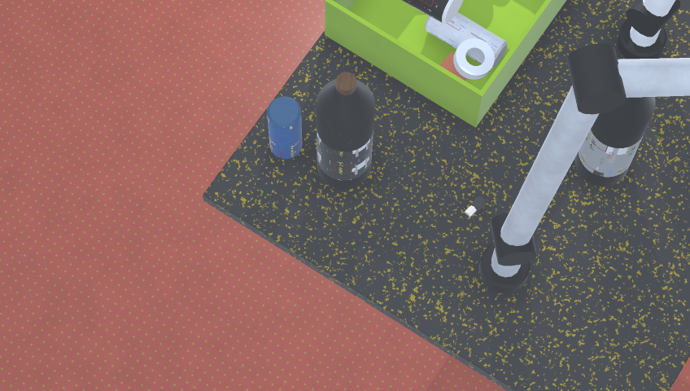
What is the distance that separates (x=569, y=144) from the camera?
2070 millimetres

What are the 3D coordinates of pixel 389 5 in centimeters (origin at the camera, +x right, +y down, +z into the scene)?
(7.5, -32.2, 275.0)

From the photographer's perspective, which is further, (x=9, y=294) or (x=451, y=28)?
(x=9, y=294)

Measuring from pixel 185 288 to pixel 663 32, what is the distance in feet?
3.856

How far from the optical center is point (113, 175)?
3.449m

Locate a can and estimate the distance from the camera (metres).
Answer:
(285, 127), 2.526 metres

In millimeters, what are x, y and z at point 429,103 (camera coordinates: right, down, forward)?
(139, -151, 2686)

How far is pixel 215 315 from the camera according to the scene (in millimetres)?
3336

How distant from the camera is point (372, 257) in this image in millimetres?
2586

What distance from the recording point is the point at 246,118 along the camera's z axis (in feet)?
11.488

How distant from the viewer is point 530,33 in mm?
2626

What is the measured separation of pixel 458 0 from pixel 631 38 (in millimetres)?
299

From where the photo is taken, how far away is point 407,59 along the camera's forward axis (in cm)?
261.6

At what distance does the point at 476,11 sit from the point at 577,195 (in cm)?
36.5

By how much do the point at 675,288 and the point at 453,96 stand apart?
1.532 ft

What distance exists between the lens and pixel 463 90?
101.64 inches

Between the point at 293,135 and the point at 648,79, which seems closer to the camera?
the point at 648,79

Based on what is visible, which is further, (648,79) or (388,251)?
(388,251)
